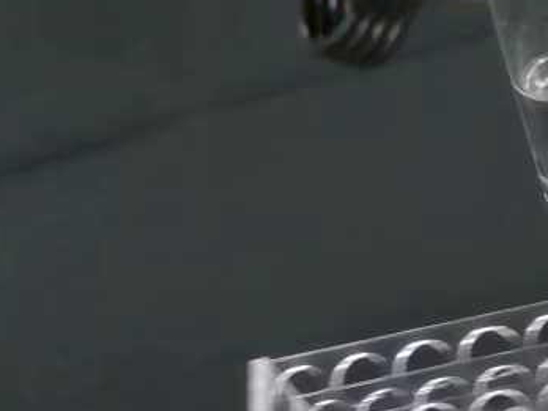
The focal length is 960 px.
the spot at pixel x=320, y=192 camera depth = 48.3 cm
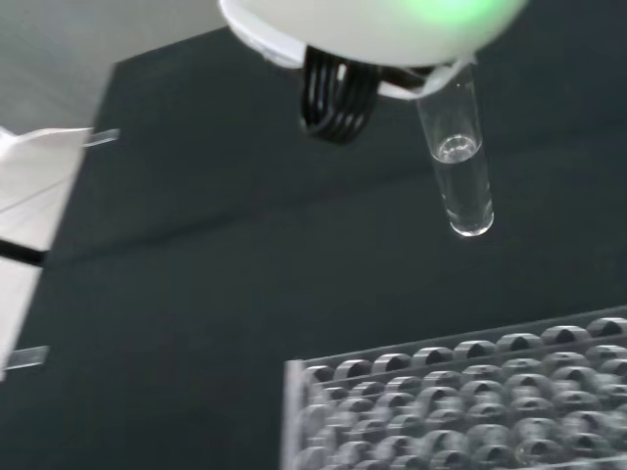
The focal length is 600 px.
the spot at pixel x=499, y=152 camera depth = 50.8 cm
